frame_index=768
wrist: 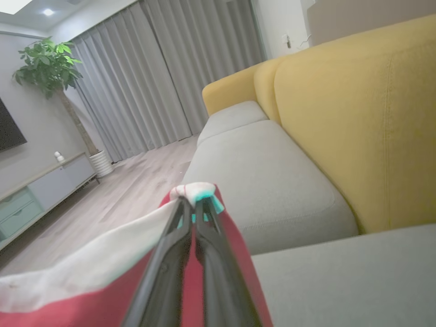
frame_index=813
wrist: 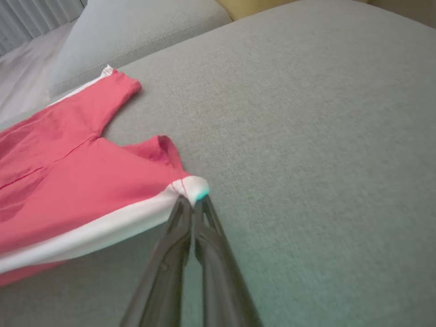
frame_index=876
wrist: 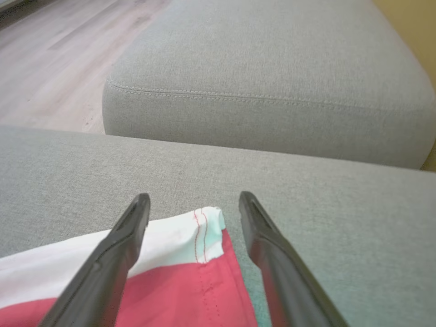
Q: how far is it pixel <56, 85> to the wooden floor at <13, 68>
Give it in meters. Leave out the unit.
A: 0.47
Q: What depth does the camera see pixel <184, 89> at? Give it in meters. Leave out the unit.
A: 0.36
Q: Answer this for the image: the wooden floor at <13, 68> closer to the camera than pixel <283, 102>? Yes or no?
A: No
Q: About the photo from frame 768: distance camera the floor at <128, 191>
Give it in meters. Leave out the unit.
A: 2.35
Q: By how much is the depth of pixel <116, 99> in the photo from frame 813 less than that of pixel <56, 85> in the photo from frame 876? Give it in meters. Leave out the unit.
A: 0.76
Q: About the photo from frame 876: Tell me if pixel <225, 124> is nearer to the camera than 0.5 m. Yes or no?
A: Yes
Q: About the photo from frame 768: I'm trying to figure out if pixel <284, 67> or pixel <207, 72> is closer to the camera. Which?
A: pixel <284, 67>
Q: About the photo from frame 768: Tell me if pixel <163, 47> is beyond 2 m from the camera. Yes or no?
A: Yes
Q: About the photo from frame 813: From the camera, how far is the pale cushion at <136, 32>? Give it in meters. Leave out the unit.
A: 0.60
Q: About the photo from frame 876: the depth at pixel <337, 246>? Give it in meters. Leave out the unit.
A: 0.15
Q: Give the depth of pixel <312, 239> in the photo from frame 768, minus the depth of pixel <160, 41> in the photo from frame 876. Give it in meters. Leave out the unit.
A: 0.16
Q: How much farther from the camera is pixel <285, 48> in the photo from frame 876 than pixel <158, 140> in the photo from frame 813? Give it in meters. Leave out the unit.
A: 0.17
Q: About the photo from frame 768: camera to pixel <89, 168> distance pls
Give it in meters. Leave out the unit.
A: 2.97
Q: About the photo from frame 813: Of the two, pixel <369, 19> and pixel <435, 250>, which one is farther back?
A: pixel <369, 19>
